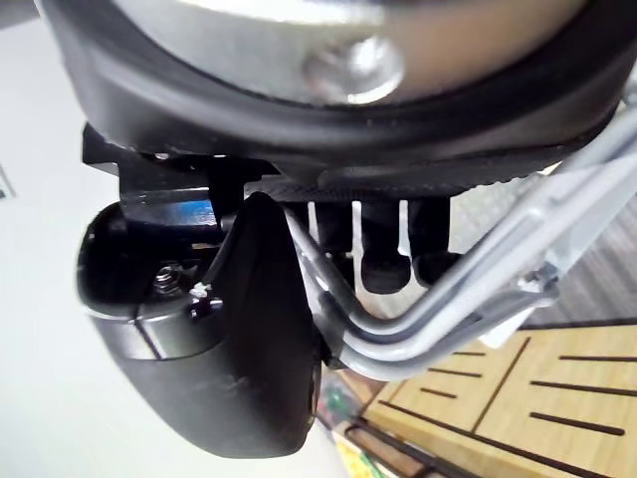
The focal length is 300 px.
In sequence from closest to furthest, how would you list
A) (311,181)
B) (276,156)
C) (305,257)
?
(276,156) → (311,181) → (305,257)

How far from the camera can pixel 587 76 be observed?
0.150ft

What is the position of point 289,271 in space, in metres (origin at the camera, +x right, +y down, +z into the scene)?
(-0.009, 0.007, 0.076)

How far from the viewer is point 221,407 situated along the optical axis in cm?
6.2

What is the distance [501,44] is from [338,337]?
3.44 inches

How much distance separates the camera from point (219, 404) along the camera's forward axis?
0.06 metres

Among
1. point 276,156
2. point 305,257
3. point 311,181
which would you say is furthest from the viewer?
point 305,257

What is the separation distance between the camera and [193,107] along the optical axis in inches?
1.75

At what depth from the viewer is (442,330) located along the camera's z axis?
96 millimetres

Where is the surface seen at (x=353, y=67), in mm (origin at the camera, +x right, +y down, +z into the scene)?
(4, -25, 42)

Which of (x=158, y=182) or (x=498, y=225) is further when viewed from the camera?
(x=498, y=225)

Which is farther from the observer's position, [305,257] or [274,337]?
[305,257]

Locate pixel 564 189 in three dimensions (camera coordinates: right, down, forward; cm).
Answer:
(6.6, -1.5, 8.2)

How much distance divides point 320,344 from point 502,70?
87mm

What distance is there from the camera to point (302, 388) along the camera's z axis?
8.2cm

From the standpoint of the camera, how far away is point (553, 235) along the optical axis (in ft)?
0.27

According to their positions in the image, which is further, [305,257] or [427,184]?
[305,257]

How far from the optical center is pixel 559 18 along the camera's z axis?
0.135ft

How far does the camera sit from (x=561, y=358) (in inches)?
29.40

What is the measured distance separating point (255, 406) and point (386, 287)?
0.08m

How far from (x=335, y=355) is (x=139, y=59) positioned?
94mm

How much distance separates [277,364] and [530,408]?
0.88 meters
